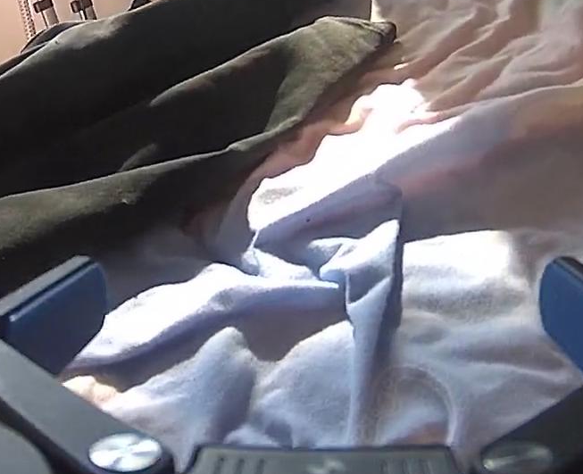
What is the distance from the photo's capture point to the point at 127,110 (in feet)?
1.41

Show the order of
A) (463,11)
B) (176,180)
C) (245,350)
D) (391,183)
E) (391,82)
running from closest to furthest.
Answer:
(245,350) < (391,183) < (176,180) < (391,82) < (463,11)

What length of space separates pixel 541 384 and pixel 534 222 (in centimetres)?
11.1

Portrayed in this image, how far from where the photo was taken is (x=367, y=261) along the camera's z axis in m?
0.30

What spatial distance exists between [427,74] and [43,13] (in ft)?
4.28

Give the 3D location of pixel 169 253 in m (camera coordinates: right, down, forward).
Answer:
(-0.068, 0.010, 0.371)

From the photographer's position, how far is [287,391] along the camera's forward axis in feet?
0.89

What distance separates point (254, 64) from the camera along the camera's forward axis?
434 millimetres

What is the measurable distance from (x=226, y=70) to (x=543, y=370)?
285 mm

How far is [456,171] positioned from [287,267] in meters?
0.10

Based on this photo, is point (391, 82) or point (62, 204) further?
point (391, 82)

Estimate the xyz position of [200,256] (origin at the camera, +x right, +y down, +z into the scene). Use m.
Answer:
(-0.050, 0.011, 0.367)

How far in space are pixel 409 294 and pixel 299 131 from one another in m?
0.17

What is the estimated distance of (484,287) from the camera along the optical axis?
28.4cm

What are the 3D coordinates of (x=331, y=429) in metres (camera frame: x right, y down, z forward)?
(0.014, 0.073, 0.245)

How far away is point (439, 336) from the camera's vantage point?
10.50 inches

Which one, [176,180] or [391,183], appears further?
[176,180]

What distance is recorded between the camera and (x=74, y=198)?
0.37m

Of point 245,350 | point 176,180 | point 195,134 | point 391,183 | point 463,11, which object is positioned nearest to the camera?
point 245,350

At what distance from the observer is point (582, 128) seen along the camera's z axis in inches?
14.28

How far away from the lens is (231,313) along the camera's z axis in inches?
11.93

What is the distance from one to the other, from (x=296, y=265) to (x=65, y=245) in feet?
0.45
